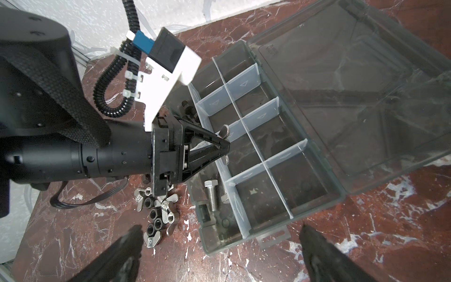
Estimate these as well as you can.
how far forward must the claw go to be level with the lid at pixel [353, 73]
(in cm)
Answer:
21.7cm ahead.
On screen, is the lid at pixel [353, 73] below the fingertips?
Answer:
No.
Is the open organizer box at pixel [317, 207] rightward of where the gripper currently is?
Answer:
Yes.
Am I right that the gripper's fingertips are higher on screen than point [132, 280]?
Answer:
Yes.
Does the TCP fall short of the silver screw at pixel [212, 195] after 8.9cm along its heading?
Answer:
Yes.
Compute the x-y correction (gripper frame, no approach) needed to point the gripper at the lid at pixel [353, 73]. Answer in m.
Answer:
The in-plane displacement from the gripper axis to the lid at pixel [353, 73] amounts to 0.224m to the right and 0.065m up.
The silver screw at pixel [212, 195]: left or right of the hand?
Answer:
Hmm, left.
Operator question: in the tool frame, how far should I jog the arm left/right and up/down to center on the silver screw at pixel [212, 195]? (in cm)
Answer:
In gripper coordinates, pointing the fingers straight at the silver screw at pixel [212, 195] calls for a shift of 1.0cm to the left and 11.6cm down.
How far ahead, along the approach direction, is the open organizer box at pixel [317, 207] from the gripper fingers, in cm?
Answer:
About 7.6cm, forward only.
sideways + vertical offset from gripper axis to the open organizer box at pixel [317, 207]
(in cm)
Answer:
The gripper should go 12.1cm to the right and 6.6cm down.
